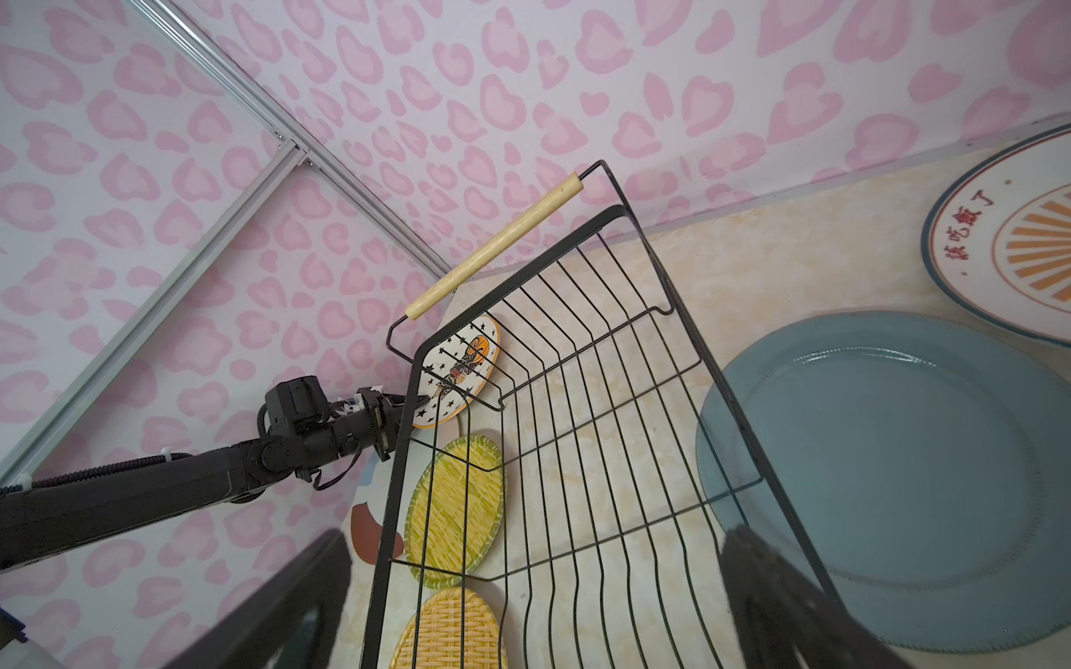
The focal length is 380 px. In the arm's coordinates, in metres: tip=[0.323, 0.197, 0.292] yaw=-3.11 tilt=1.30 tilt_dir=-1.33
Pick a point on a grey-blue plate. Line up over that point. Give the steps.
Grey-blue plate: pixel (912, 423)
Spot straight below the gripper: (777, 654)
Offset right in the image: about 0.141 m
Offset up in the image: about 0.116 m
Image right, in the arm's axes = (cos(yaw), sin(yaw)) = (cos(-3.11), sin(-3.11)) = (-1.000, -0.032)
Image up, in the arm's axes = (-sin(yaw), cos(yaw)) = (0.032, -1.000)
Move = offset right * image right + offset up * image up = 0.141 * (-1.000, -0.032) + 0.116 * (0.032, -1.000) = (-0.137, -0.121) m
New position = tip + move = (0.323, 0.197) + (-0.137, -0.121) = (0.186, 0.076) m
Length of the move = sqrt((-0.137)^2 + (-0.121)^2) = 0.183 m
Already lined up (within 0.02 m)? 0.183 >= 0.02, so no
